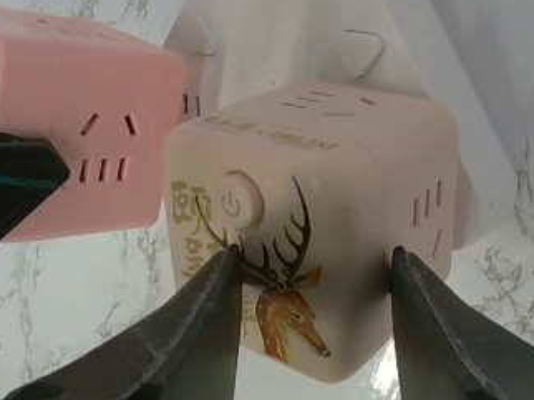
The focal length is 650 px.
Q1. In a mirror-image copy of this picture, where would the pink socket block at pixel (75,83) be relative to the deer-printed block at pixel (315,176): left or right?
A1. Right

Q2. If a robot wrongly reported which side of the deer-printed block at pixel (315,176) the pink socket block at pixel (75,83) is on, what did it report, right or left?
A2. Right

Q3. Rotate this image 180 degrees: would the pink socket block at pixel (75,83) then appear lower than the deer-printed block at pixel (315,176)?
A3. Yes

